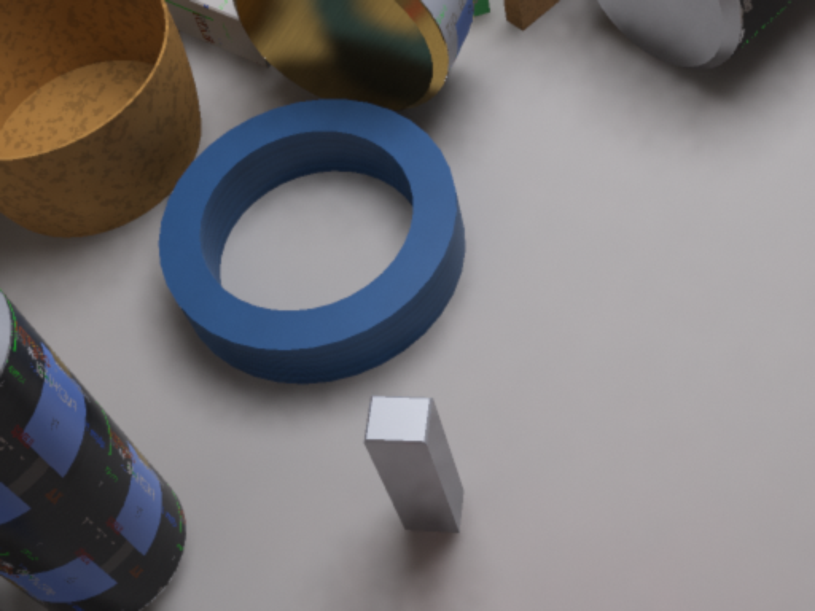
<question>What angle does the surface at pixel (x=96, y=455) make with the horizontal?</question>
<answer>Roughly 90 deg</answer>
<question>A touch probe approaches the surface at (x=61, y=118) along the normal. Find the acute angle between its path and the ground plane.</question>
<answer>Roughly 90 deg</answer>
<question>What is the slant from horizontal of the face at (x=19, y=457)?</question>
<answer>Roughly 90 deg</answer>
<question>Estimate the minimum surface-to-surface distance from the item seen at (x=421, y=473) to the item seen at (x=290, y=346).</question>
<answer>Roughly 4.7 cm</answer>
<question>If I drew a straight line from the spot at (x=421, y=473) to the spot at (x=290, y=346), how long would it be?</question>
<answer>Roughly 7.7 cm</answer>
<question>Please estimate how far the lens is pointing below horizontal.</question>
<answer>Roughly 57 deg</answer>
